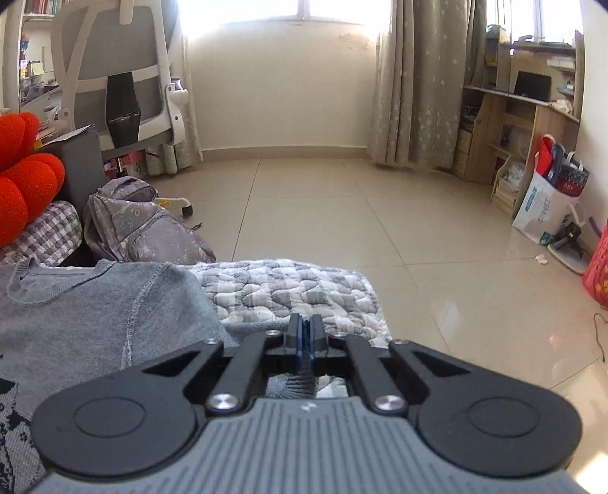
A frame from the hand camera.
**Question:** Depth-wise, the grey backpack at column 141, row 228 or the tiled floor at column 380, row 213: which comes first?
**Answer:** grey backpack

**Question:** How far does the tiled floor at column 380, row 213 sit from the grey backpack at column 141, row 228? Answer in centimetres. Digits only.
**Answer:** 104.0

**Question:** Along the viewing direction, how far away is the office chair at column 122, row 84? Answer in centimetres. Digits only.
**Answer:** 66.8

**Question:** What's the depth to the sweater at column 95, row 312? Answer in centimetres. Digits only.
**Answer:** 19.6

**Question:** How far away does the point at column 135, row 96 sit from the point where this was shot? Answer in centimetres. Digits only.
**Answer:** 72.4

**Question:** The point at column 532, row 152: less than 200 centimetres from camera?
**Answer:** Yes

